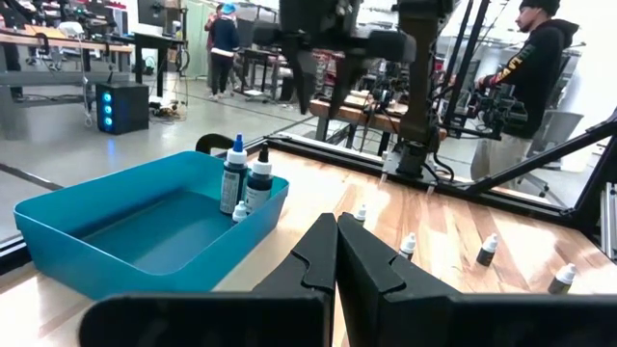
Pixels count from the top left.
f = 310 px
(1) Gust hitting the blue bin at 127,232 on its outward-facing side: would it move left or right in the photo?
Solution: right
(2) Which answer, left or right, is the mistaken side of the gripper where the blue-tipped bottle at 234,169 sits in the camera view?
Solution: right
